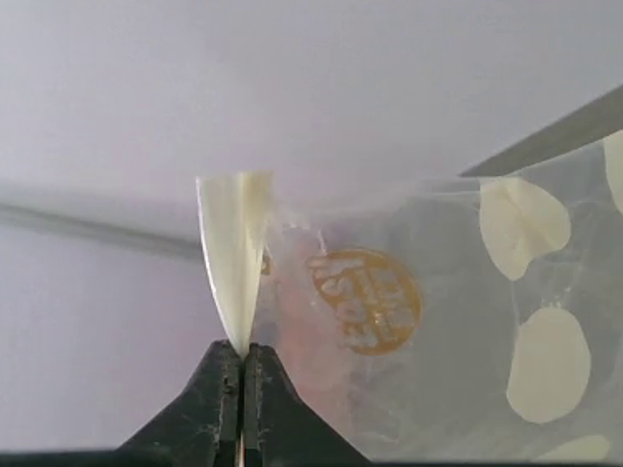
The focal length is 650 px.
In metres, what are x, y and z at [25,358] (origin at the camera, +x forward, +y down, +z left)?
(0.930, 0.186, 0.427)

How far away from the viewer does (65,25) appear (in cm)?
49.4

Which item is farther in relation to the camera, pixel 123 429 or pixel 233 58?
pixel 123 429

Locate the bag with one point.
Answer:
(622, 311)

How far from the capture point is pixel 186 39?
0.498 meters

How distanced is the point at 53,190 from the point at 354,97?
48.7 cm

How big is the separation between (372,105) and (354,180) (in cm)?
16.4

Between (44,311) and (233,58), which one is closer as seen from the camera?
(233,58)

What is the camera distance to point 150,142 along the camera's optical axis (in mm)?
679

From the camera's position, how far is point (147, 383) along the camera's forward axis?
0.991 meters

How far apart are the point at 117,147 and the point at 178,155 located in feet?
0.224

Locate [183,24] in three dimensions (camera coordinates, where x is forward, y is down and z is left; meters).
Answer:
(0.481, -0.153, 0.094)

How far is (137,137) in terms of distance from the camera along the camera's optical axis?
0.674 m

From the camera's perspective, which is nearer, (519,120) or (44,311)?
(519,120)

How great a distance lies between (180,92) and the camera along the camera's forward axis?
0.577 meters

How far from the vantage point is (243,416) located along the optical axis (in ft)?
0.313

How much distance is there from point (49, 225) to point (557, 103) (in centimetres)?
75.9

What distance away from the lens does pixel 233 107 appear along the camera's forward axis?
1.940ft
